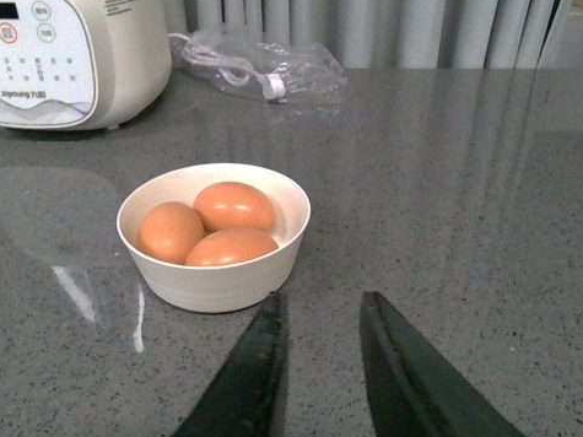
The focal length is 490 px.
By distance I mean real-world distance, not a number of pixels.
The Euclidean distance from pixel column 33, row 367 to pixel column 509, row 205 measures 35.0 centimetres.
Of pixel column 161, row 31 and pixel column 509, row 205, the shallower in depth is pixel column 509, row 205.
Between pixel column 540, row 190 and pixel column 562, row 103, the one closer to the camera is pixel column 540, row 190.
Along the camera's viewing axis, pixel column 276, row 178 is 33.2 centimetres out.
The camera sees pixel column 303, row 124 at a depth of 53.4 centimetres.
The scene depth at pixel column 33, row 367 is 25.5 centimetres.
